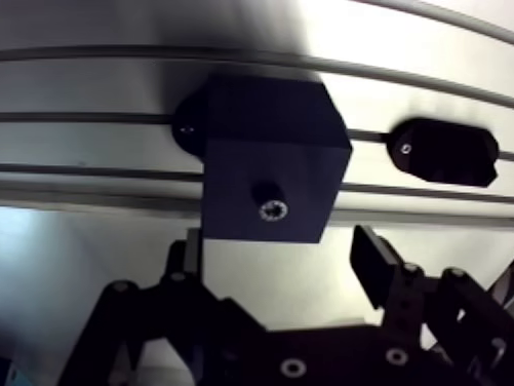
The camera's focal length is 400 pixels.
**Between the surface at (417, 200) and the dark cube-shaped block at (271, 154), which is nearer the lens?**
the dark cube-shaped block at (271, 154)

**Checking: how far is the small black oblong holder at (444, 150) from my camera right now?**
about 26 centimetres

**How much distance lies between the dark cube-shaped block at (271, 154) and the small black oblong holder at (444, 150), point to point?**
about 14 centimetres

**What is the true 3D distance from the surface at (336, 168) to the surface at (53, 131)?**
about 20 centimetres

